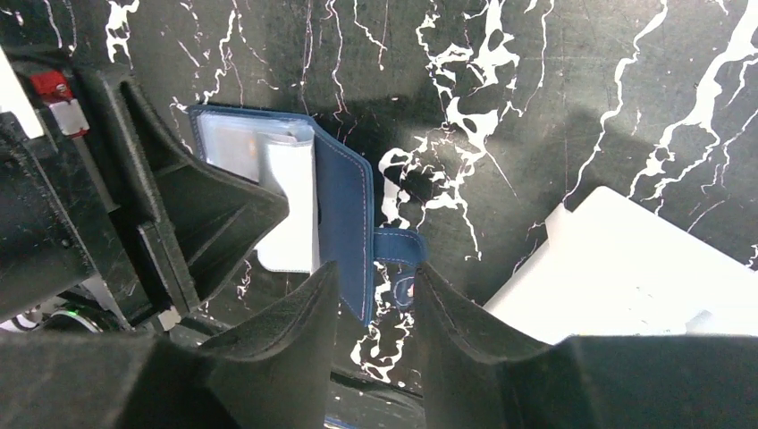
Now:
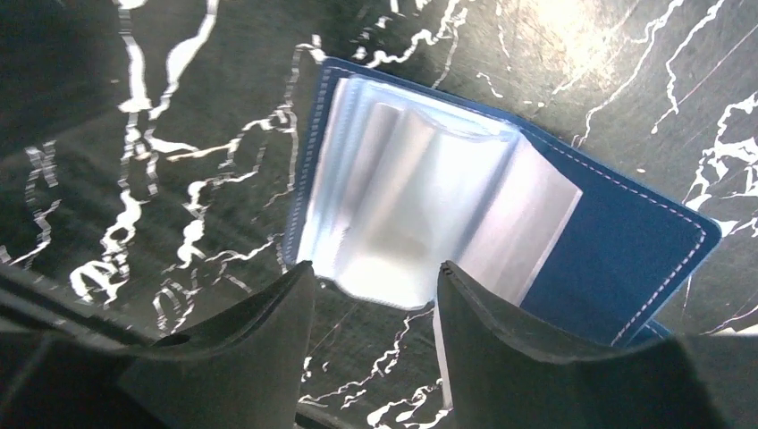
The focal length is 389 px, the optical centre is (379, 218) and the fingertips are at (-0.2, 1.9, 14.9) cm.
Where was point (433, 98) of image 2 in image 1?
[244, 116]
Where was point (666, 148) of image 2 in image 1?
[399, 76]
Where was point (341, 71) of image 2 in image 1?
[195, 111]
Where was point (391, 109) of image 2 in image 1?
[226, 130]
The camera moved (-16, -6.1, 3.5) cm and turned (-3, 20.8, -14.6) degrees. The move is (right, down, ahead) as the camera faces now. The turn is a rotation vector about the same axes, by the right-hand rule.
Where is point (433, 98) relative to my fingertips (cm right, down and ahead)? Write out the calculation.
Same point in image 1: (244, 116)
Lens distortion: small
With the camera's turn undone = (244, 116) rotated by (3, -20.8, 14.6) degrees = (95, 10)
Disparity in x = 95 - 433 = -338 px
Pixels from centre = 95 - 379 = -284 px
Depth = (focal length * move right - pixels from centre * move ahead) / disparity = (389 * (-16) - (-284) * 3.5) / (-338) = (-6224 - (-994)) / (-338) = -5230 / (-338) = 15.5 cm
Right of the camera = (x - centre x) * depth / focal length = (433 - 379) * 15.5 / 389 = 2.2 cm
Down from the camera = (y - centre y) * depth / focal length = (98 - 218) * 15.5 / 389 = -4.8 cm
Offset = (right, down, depth) - fingertips = (2.2, -4.8, 15.5) - (-0.2, 1.9, 14.9) = (2.4, -6.7, 0.6) cm
Between the fingers? no
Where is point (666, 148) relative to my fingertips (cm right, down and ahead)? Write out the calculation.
Same point in image 1: (399, 76)
Lens distortion: small
With the camera's turn undone = (399, 76) rotated by (3, -20.8, 14.6) degrees = (295, 39)
Disparity in x = 295 - 666 = -371 px
Pixels from centre = 295 - 379 = -84 px
Depth = (focal length * move right - pixels from centre * move ahead) / disparity = (389 * (-16) - (-84) * 3.5) / (-371) = (-6224 - (-294)) / (-371) = -5930 / (-371) = 16.0 cm
Right of the camera ≈ 12.0 cm
Down from the camera ≈ -2.9 cm
Offset = (right, down, depth) - fingertips = (12.0, -2.9, 16.0) - (-0.2, 1.9, 14.9) = (12.2, -4.8, 1.1) cm
Between the fingers? no
